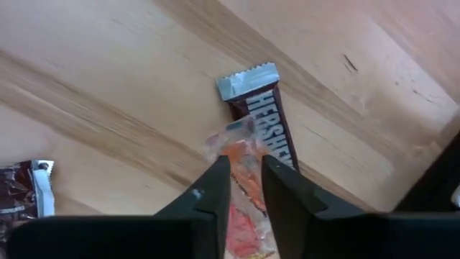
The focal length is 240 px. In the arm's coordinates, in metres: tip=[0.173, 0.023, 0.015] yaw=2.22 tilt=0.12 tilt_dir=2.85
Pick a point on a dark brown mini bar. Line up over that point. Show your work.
Dark brown mini bar: pixel (265, 118)
Where the gripper would land: (243, 149)
Offset right in the picture ≈ 0.011 m
Offset up in the picture ≈ 0.018 m
Picture right, in the arm's axes = (cos(yaw), sin(yaw)) = (cos(2.22), sin(2.22)) = (-0.605, 0.797)
Picture up, in the arm's axes = (-sin(yaw), cos(yaw)) = (-0.797, -0.605)
Move = offset right × picture right + offset up × picture up = 0.011 × (-0.605, 0.797) + 0.018 × (-0.797, -0.605) = (-0.021, -0.002) m
Goal = tip + move = (0.173, 0.023) + (-0.021, -0.002) = (0.152, 0.021) m
Distance to move = √((-0.021)² + (-0.002)²) = 0.021 m
Lined up already (within 0.02 m)? 0.021 ≥ 0.02, so no
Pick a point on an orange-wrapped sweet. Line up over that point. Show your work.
Orange-wrapped sweet: pixel (243, 208)
Where the gripper would land: (243, 149)
Offset right in the picture ≈ 0.001 m
Offset up in the picture ≈ -0.038 m
Picture right, in the arm's axes = (cos(yaw), sin(yaw)) = (cos(2.22), sin(2.22)) = (-0.605, 0.797)
Picture up, in the arm's axes = (-sin(yaw), cos(yaw)) = (-0.797, -0.605)
Move = offset right × picture right + offset up × picture up = 0.001 × (-0.605, 0.797) + (-0.038) × (-0.797, -0.605) = (0.030, 0.024) m
Goal = tip + move = (0.173, 0.023) + (0.030, 0.024) = (0.203, 0.047) m
Distance to move = √(0.030² + 0.024²) = 0.038 m
Lined up already (within 0.02 m)? 0.038 ≥ 0.02, so no
